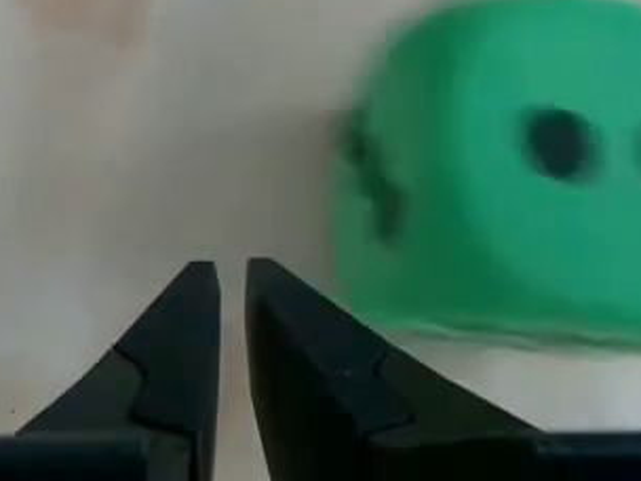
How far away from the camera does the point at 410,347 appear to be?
0.732 ft

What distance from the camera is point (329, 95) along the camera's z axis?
230 mm

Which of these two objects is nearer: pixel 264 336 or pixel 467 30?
pixel 264 336

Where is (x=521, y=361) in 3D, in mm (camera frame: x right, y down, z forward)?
(60, 37, 233)

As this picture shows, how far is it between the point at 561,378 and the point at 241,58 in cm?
14.2

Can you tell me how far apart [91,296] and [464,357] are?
11.6 cm

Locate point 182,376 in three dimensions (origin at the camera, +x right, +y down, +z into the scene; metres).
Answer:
(-0.014, 0.014, 0.069)

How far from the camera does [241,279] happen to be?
0.211 meters

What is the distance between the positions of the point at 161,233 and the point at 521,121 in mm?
107

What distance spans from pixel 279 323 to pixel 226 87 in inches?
5.86

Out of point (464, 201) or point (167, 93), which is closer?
point (464, 201)

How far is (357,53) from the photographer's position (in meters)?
0.236

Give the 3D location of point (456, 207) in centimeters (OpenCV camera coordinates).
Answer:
(2.7, -0.7, 14.8)

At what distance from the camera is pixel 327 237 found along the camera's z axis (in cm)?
22.2

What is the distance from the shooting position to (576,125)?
155 millimetres

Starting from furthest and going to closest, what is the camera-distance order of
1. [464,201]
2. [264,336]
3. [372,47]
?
1. [372,47]
2. [464,201]
3. [264,336]

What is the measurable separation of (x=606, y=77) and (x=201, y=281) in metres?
0.107

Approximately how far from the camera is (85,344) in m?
0.194

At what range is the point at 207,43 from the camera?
22.1 centimetres

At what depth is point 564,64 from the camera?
0.514 feet

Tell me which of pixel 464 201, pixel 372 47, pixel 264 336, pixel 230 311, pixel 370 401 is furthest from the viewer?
pixel 372 47

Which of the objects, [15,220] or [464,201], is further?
[15,220]

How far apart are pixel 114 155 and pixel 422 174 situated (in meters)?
0.100
